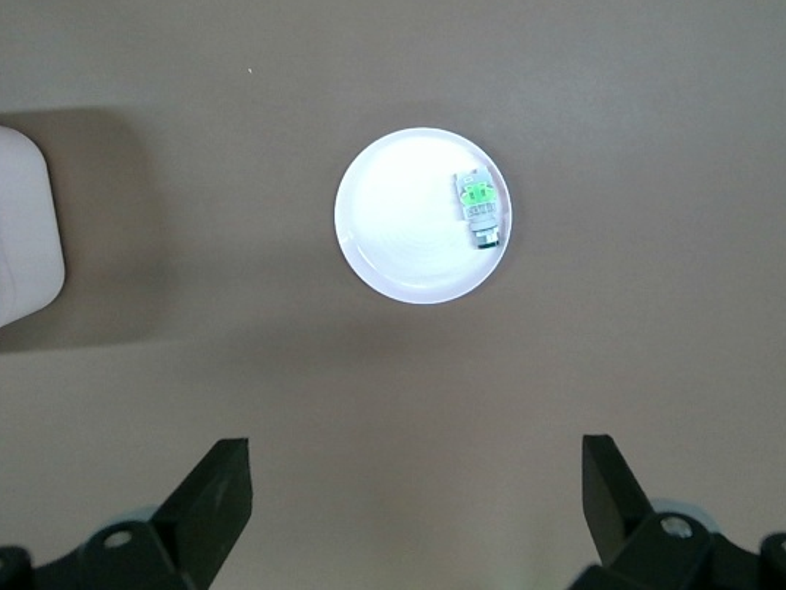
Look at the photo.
Planning a pinch grasp: is the white plate @ <402, 231> narrower than the 5 inches finger gap?
a) No b) Yes
=> a) No
What's the camera's distance to the white plate @ <402, 231>?
a) 23.8 inches b) 12.8 inches c) 6.9 inches d) 3.7 inches
=> a) 23.8 inches
